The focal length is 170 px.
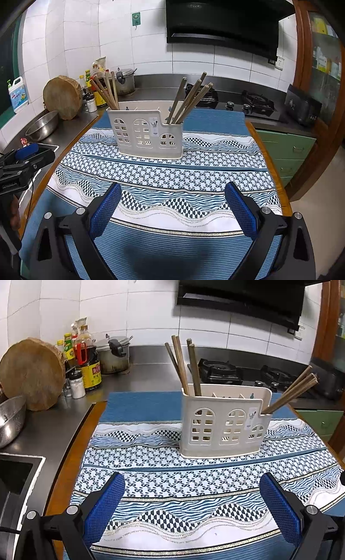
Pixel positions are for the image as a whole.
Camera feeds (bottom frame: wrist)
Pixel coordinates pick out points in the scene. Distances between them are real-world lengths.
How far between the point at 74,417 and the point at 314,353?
1716mm

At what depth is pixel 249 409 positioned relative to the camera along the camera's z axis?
28.6 centimetres

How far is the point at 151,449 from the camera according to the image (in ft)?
1.220

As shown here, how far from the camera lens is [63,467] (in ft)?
1.071

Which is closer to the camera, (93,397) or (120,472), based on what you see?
(120,472)

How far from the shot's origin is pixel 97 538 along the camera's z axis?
65mm

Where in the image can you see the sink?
[1,476]

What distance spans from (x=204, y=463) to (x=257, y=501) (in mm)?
132

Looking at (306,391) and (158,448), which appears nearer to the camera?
(158,448)

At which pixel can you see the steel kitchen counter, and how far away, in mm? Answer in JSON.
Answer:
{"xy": [53, 424], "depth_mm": 474}

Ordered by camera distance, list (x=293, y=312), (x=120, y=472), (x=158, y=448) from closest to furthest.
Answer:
(x=120, y=472), (x=158, y=448), (x=293, y=312)

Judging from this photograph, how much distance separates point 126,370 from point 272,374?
34.34 inches

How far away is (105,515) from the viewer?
0.079 metres

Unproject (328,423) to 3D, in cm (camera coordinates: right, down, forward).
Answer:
(104.7, 1.4, 77.5)

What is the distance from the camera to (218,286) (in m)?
0.723

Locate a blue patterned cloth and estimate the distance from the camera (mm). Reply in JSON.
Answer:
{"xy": [190, 476], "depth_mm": 312}

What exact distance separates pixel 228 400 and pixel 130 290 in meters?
0.965

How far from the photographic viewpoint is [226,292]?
0.748m

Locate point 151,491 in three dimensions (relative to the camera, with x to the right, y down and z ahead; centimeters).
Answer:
(-4.0, 12.6, 28.1)

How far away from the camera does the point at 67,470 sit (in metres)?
0.317
